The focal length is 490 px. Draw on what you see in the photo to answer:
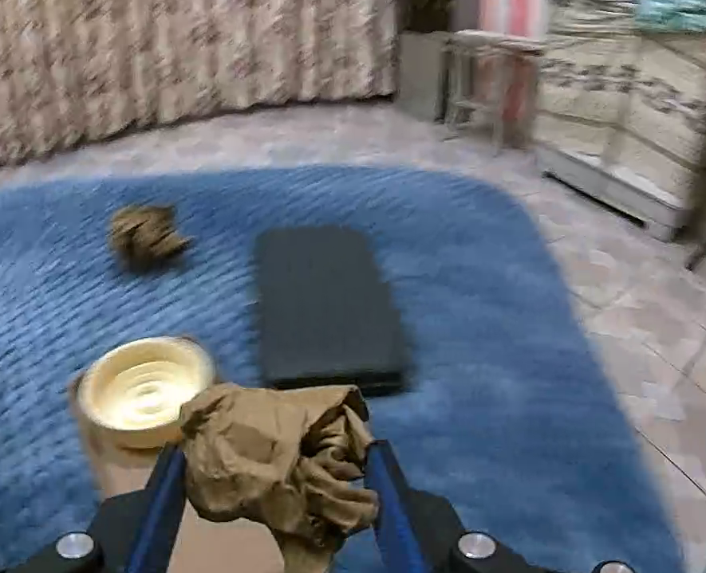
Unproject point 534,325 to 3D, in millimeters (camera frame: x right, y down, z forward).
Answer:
(113, 22, 290)

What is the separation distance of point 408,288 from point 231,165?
1.701m

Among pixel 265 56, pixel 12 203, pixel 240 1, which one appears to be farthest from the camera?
pixel 265 56

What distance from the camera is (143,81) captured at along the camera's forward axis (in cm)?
211.3

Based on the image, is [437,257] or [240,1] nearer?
[437,257]

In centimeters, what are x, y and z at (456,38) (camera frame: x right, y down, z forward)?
(56.5, -125.6, 224.6)

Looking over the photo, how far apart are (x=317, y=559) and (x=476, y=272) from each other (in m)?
0.251

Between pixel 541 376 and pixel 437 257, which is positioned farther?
pixel 437 257

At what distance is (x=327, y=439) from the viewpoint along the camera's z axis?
0.113m

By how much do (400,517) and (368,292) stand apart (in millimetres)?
204

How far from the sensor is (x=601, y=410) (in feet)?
0.780

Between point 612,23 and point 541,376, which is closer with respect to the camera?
point 541,376

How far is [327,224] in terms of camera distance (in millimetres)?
360

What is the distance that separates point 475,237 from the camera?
1.201 ft

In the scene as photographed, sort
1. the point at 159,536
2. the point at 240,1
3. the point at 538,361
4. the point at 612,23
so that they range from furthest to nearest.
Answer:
the point at 240,1
the point at 612,23
the point at 538,361
the point at 159,536

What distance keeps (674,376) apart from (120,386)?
123.1cm

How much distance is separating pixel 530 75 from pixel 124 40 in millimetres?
1964

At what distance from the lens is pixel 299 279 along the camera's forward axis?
293 mm

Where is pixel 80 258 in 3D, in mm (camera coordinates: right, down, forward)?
(-198, -23, 321)

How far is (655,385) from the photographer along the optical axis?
988mm

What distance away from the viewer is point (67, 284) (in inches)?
11.69

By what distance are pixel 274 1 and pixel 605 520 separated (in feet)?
8.845

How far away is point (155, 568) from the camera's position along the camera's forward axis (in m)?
0.071
